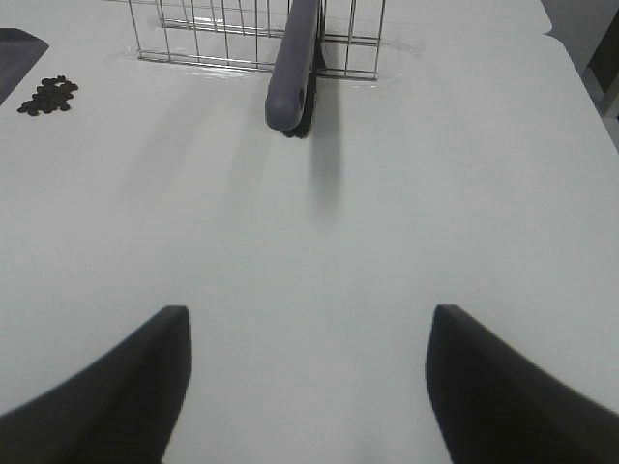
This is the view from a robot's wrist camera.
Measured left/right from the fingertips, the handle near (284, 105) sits 0.013m to the left.
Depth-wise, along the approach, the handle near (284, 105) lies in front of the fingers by 0.250m.
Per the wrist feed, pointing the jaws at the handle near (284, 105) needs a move up.
